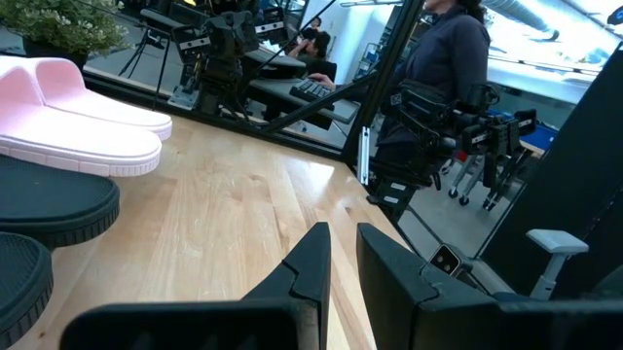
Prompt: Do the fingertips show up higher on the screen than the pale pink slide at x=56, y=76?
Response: no

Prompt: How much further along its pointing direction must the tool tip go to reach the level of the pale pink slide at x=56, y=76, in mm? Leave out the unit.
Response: 298

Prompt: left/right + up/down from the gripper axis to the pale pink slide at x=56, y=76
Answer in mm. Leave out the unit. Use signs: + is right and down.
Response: (-321, -43)

